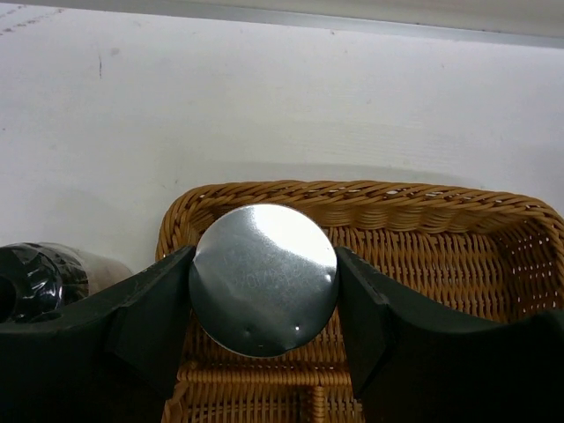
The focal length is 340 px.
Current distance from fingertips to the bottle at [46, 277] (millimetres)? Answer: Measured from the fingertips, the bottle at [46, 277] is 110 mm away.
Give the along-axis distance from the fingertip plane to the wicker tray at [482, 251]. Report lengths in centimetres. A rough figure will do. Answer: For the fingertips to be even with the wicker tray at [482, 251], the arm must advance 8 cm.
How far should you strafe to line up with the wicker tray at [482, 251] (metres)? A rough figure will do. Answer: The left/right displacement of the wicker tray at [482, 251] relative to the tool tip is 0.18 m right.
